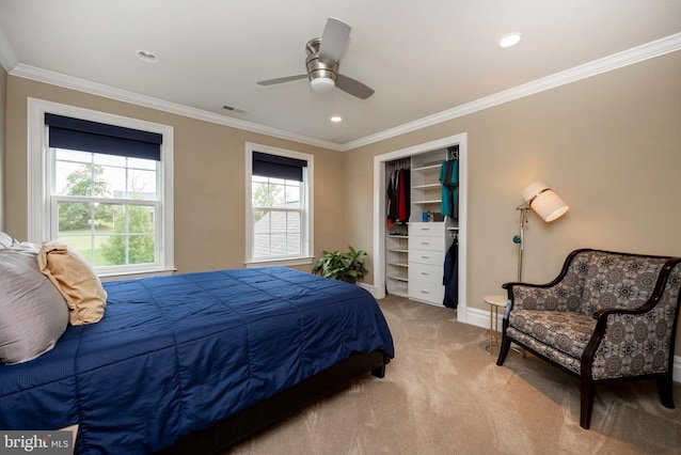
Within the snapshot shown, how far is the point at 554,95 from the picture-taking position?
8.73 feet

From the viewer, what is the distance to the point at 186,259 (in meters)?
3.36

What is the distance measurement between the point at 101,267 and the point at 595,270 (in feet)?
14.9

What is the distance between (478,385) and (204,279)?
233 cm

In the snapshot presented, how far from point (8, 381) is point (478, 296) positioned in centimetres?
358

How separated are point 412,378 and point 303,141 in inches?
140

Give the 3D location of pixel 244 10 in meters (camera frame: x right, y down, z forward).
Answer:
(-0.61, -1.39, 1.79)

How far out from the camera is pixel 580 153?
8.31ft

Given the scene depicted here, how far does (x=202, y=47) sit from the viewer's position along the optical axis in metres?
2.16

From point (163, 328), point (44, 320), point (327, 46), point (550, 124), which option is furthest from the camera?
point (550, 124)

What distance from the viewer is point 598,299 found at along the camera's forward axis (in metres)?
2.14

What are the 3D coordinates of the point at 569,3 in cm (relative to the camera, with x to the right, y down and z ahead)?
(142, -139, 173)

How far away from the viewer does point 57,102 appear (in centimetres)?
261

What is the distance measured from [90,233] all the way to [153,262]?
64cm

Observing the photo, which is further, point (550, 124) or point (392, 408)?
point (550, 124)

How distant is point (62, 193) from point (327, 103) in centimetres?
282

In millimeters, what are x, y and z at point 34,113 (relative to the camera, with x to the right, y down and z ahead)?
(-2757, -1025, 2514)

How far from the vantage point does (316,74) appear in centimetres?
195

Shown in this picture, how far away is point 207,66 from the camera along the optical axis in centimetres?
244

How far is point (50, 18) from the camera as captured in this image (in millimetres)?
1892

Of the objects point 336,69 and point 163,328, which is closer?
point 163,328

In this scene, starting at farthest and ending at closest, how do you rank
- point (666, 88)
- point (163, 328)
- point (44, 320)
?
point (666, 88)
point (163, 328)
point (44, 320)

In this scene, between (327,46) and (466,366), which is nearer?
(327,46)
